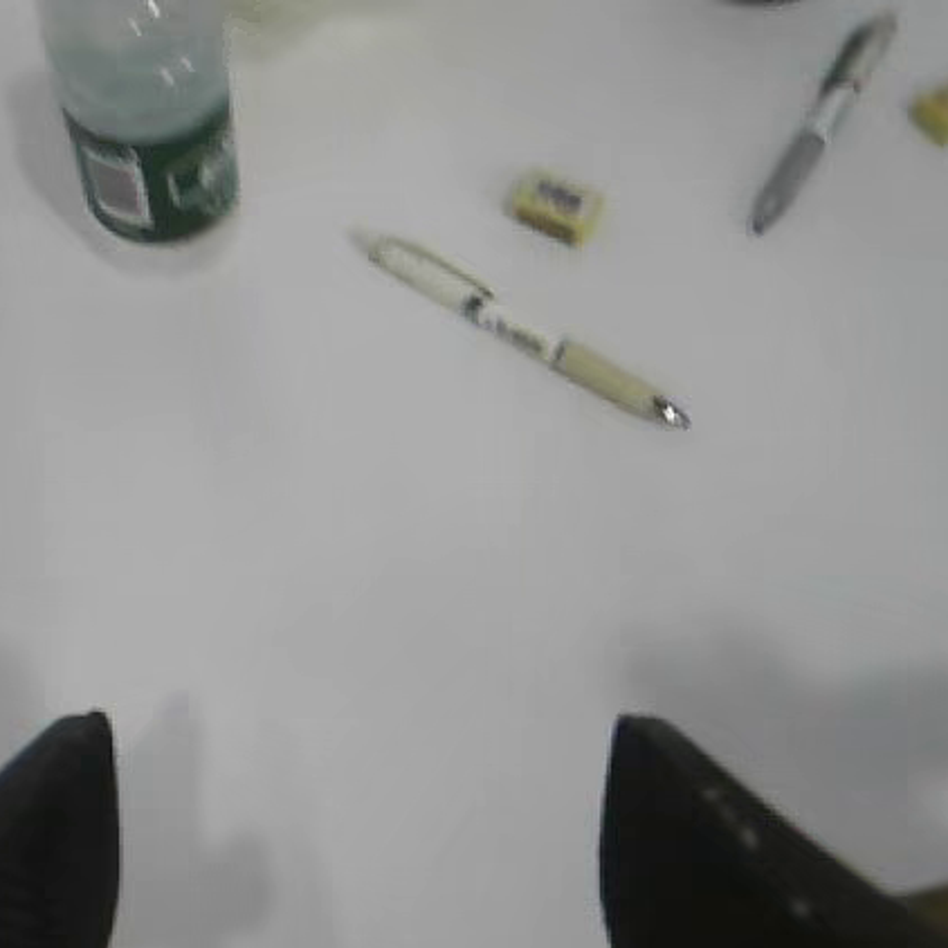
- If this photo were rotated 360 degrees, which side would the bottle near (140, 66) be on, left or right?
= left
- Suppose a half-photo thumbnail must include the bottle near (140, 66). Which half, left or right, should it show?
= left
